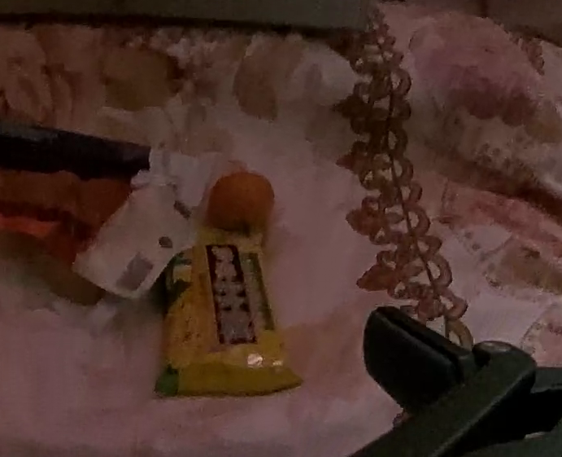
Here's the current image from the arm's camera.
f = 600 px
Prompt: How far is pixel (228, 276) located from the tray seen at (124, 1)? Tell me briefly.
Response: About 7.8 inches, straight-line.

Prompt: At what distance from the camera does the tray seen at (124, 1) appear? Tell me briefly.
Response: It's 14.2 inches away.

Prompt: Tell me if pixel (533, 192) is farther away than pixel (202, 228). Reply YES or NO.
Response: YES

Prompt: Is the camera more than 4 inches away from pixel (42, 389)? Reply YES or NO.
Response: YES

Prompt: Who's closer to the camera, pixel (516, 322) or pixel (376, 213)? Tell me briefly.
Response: Pixel (516, 322) is nearer.

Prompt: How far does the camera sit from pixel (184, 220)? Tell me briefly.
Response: 12.3 inches.

